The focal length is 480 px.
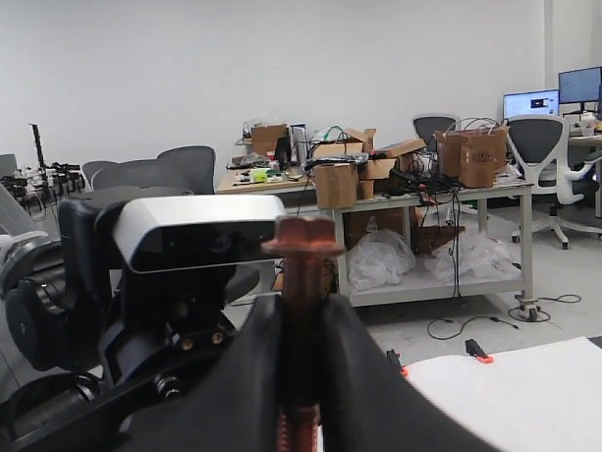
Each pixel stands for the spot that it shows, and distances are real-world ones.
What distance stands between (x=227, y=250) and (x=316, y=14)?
11.992 ft

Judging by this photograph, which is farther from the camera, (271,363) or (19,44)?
(19,44)

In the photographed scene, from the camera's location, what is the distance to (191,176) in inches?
132.30

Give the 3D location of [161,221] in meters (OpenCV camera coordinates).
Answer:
(-0.050, -0.002, 0.171)

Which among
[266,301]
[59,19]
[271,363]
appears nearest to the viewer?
[271,363]

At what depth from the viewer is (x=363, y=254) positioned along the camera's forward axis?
8.384ft

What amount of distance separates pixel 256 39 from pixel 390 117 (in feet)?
3.817

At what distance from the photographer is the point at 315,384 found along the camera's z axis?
11.1 centimetres

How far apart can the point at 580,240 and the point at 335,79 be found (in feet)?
6.647

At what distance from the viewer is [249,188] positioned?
2768mm

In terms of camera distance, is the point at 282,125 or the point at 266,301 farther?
the point at 282,125

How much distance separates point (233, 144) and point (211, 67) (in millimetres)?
590

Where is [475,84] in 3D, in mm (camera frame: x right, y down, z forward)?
(1347, -1087, 3665)

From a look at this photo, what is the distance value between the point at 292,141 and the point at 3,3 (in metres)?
2.273

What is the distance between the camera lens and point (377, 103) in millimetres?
3641

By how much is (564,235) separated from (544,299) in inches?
38.63

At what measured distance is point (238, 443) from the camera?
64 mm

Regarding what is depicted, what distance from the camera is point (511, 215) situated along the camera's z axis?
3635 millimetres

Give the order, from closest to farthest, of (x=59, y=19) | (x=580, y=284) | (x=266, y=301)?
(x=266, y=301) < (x=580, y=284) < (x=59, y=19)

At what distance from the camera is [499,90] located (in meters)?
3.686

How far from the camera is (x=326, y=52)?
11.624ft

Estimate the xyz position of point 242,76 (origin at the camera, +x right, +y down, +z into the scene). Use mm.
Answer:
(-441, -1122, 3547)

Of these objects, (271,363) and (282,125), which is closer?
(271,363)
